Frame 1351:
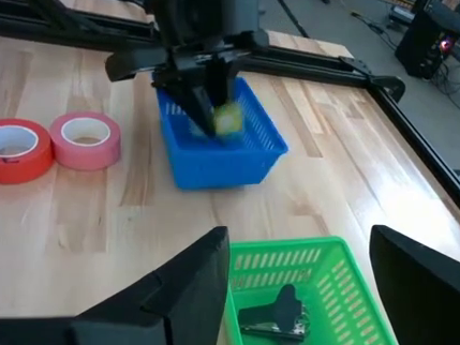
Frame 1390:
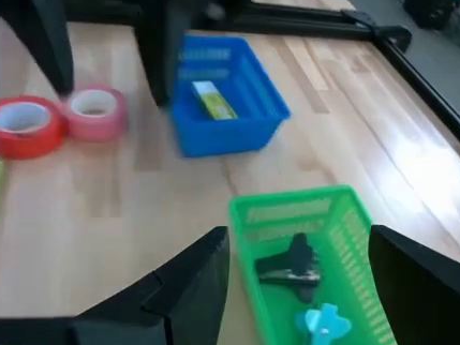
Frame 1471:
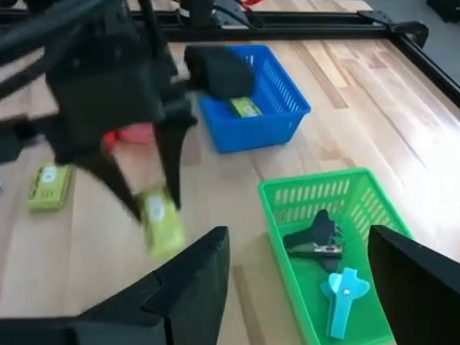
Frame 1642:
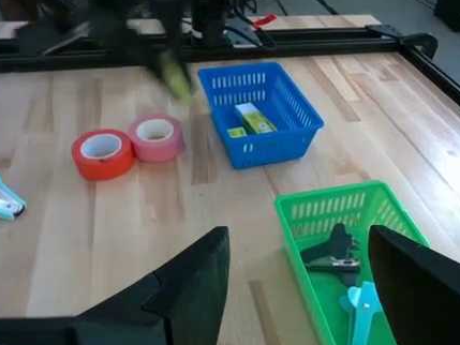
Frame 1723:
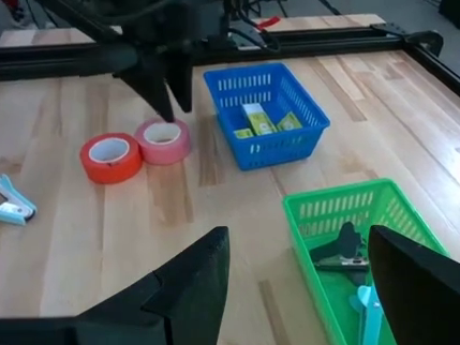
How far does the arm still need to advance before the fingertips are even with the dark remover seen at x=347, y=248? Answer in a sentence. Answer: Moving straight along its axis, the tool tip reaches the level of the dark remover seen at x=347, y=248 after 16.2 centimetres.
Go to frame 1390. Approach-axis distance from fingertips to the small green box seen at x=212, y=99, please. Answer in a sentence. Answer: The along-axis distance from the fingertips to the small green box seen at x=212, y=99 works out to 31.8 centimetres.
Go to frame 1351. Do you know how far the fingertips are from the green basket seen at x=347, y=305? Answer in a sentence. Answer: The gap from the gripper tips to the green basket seen at x=347, y=305 is around 19.8 centimetres.
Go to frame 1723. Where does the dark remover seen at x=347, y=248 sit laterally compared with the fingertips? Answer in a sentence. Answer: The arm's lateral step to align the jaws with the dark remover seen at x=347, y=248 is 5.0 centimetres right.
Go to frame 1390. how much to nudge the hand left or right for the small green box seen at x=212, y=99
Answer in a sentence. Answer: Taken left-right from the claw, the small green box seen at x=212, y=99 is located 8.3 centimetres left.
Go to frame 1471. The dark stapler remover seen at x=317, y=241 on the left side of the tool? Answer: no
